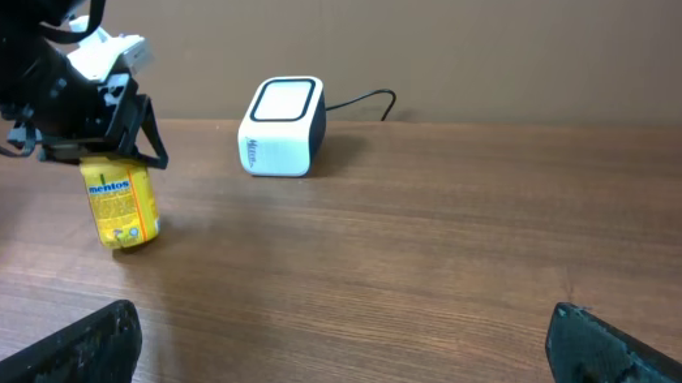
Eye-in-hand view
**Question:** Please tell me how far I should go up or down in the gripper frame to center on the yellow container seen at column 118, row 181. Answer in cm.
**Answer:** 10.2 cm down

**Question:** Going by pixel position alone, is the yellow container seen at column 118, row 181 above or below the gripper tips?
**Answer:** above

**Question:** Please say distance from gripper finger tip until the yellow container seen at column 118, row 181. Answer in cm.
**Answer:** ~35.9 cm

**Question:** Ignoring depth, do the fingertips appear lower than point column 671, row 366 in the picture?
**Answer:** no

